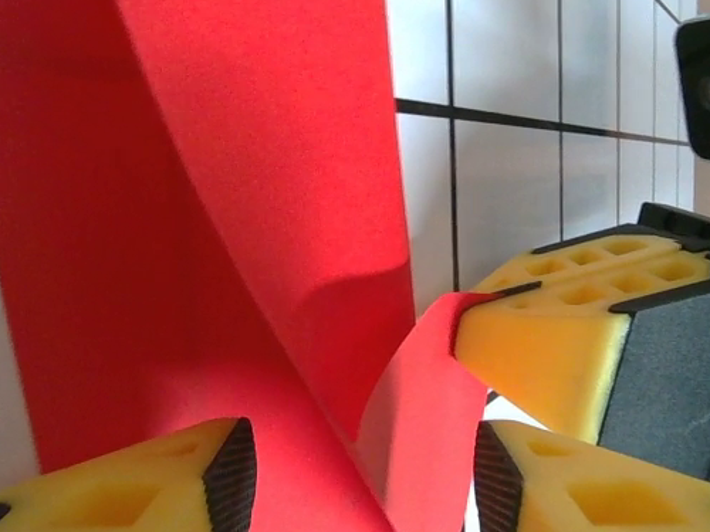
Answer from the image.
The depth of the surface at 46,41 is 8.0 centimeters.
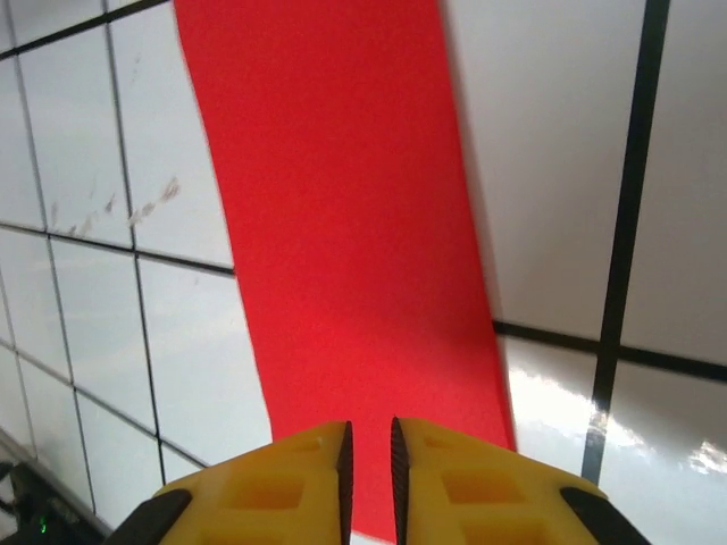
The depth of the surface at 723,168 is 8.3 centimeters.
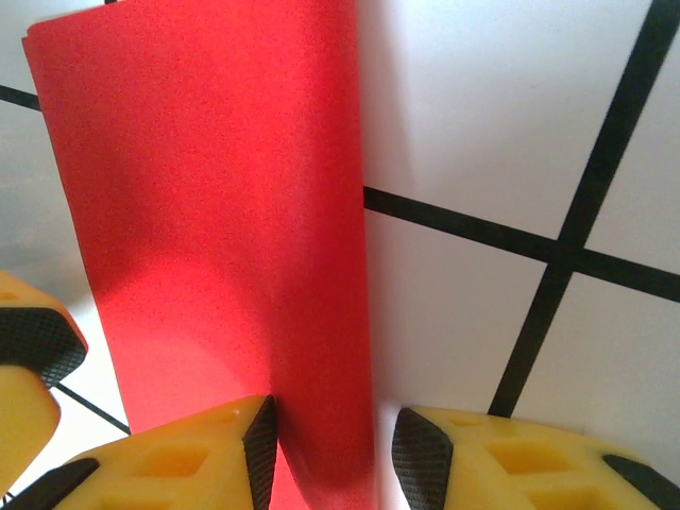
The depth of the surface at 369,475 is 8.9 centimeters.
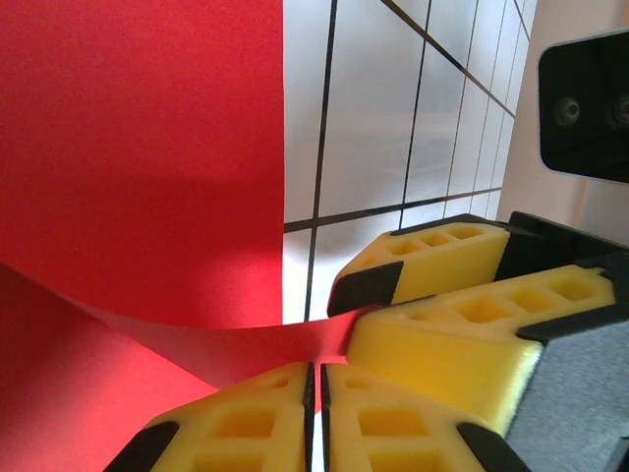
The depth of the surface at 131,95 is 8.8 centimeters.
